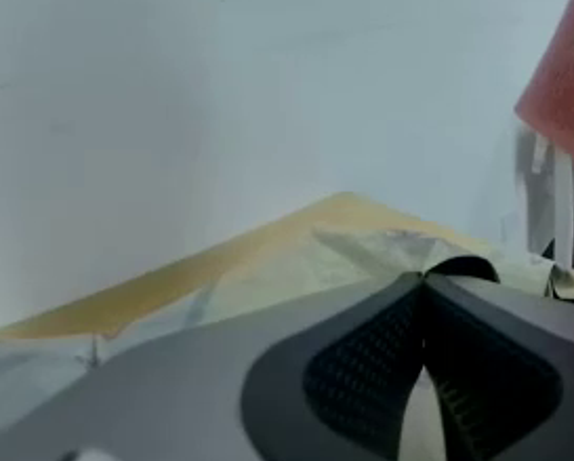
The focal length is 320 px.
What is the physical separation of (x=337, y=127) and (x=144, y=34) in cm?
28.6

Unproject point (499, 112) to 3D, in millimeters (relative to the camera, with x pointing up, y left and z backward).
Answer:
(265, -502, -610)

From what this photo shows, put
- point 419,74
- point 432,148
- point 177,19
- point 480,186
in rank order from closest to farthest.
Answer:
point 177,19
point 419,74
point 432,148
point 480,186

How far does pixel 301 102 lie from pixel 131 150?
224mm

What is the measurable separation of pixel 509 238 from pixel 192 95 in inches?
35.50

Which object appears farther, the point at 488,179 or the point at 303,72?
the point at 488,179

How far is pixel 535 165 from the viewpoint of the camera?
0.683 metres

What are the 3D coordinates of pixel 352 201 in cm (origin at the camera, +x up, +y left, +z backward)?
(4.1, -9.4, -47.6)

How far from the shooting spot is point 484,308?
0.082 m

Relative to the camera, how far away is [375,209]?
439 mm

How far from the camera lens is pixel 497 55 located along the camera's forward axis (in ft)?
1.788

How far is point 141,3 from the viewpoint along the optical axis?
1.042 ft

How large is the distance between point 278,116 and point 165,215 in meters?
0.191

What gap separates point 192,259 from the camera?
44.9 cm

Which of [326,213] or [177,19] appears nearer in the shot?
[177,19]

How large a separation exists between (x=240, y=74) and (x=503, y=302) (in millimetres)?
395

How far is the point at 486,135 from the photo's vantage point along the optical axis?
0.614m

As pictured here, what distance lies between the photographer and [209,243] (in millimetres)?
460

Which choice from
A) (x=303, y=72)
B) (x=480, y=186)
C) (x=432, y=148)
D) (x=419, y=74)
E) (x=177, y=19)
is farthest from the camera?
(x=480, y=186)

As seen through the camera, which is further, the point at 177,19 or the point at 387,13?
the point at 387,13

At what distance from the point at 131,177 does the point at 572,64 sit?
0.438 m

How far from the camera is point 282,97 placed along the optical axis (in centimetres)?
41.7

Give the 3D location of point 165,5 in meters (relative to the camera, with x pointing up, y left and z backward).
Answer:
(0.240, 0.163, -0.326)
